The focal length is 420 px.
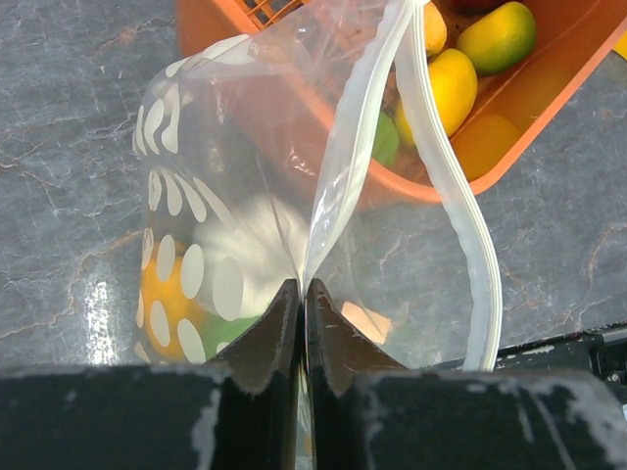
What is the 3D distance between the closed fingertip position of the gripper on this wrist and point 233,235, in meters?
0.05

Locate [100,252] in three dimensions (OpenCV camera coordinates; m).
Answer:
(-0.171, 0.014, 0.336)

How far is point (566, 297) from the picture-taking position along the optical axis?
490mm

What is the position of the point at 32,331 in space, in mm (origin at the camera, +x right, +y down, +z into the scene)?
(-212, 73, 314)

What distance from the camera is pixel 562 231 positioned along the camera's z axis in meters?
0.50

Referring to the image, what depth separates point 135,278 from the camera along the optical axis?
1.122ft

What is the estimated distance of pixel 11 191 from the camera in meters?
0.32

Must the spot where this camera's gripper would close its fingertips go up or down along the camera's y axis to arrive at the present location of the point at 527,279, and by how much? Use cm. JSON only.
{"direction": "down", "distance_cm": 3.1}

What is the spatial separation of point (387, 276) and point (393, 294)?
0.02 metres

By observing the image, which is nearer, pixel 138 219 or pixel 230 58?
pixel 230 58

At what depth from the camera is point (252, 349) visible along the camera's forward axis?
0.09 meters

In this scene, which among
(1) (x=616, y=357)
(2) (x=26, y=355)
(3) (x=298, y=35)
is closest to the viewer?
(3) (x=298, y=35)

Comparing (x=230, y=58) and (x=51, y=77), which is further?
(x=51, y=77)

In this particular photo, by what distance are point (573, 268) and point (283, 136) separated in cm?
46.9

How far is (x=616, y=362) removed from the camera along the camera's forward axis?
490 mm

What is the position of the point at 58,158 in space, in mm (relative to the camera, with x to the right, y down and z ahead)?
(-204, -62, 334)

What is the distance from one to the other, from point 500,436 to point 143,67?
40.5 centimetres

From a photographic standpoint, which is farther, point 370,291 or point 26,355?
point 370,291

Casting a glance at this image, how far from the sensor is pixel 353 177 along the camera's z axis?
0.13m

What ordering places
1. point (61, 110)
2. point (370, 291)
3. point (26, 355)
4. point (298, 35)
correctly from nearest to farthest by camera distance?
point (298, 35), point (26, 355), point (61, 110), point (370, 291)

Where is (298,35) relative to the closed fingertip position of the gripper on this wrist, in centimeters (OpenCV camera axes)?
(-0.2, -9.5, 1.1)

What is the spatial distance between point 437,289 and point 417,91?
0.32m

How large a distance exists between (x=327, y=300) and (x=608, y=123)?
1.957ft

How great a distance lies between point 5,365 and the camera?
306 millimetres

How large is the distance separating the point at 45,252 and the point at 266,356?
313 mm

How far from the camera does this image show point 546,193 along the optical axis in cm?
49.9

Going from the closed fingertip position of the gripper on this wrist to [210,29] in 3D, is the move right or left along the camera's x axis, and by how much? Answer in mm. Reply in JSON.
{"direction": "left", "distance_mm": 54}
